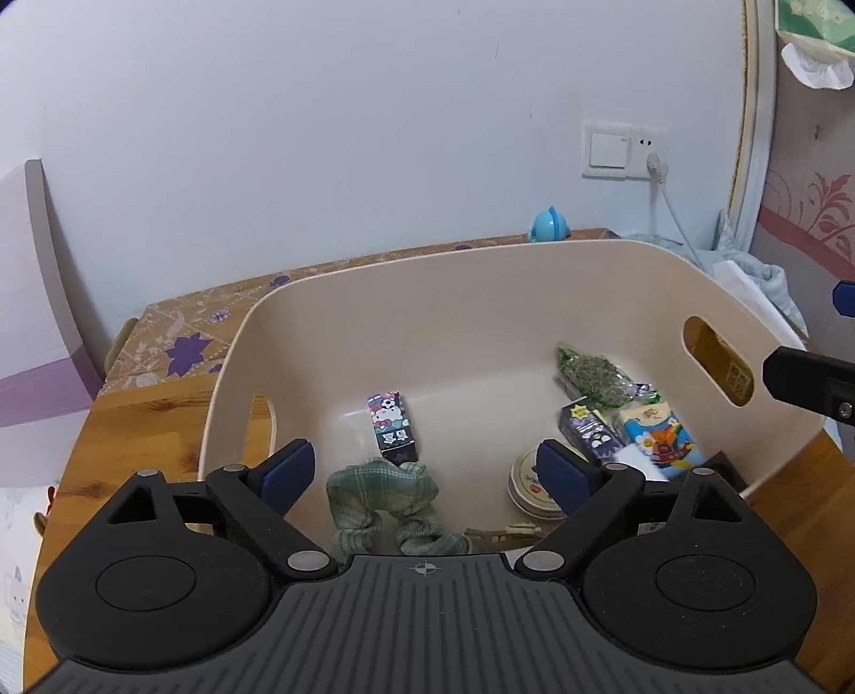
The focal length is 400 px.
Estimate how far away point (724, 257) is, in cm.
55.5
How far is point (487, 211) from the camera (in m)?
0.539
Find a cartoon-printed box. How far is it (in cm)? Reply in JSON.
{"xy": [391, 427], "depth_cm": 26.5}
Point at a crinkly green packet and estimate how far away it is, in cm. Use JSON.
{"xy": [591, 371], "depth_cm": 28.4}
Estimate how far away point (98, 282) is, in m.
0.452
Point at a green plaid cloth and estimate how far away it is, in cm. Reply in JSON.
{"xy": [380, 494], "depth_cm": 20.2}
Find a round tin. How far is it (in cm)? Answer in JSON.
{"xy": [527, 483], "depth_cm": 22.6}
